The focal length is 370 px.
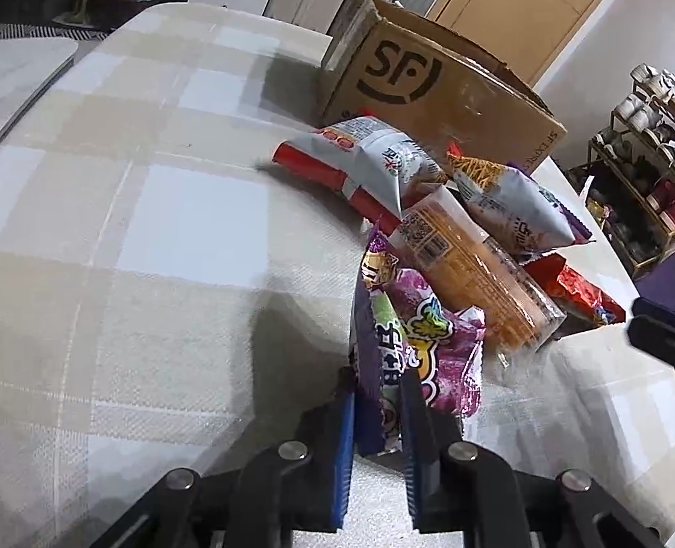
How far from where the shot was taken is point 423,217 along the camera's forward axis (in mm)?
229

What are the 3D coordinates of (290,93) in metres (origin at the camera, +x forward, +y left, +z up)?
(0.349, 0.052, 0.186)

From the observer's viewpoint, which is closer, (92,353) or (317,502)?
(317,502)

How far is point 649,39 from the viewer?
1584 mm

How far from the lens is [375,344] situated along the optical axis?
118 mm

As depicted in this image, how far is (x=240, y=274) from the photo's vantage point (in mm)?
193

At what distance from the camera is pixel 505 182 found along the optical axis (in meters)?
0.23

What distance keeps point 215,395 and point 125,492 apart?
5.9cm

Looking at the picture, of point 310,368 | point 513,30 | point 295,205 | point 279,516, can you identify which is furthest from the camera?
point 513,30

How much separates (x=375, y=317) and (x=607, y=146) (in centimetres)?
243.4

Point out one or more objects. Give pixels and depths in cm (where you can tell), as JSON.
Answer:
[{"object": "purple candy bag", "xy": [426, 346], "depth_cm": 13.1}, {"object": "checked cloth", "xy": [119, 244], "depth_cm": 17.0}, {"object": "orange cracker pack", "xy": [468, 268]}]

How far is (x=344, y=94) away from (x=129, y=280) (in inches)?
9.23

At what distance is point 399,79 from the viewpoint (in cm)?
28.5

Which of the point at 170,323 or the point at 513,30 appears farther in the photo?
the point at 513,30

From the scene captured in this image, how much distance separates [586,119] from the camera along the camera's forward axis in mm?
2237

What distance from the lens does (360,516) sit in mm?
134

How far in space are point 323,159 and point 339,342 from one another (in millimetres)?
123

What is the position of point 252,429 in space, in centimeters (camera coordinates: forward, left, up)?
(14.4, 3.7, -6.5)
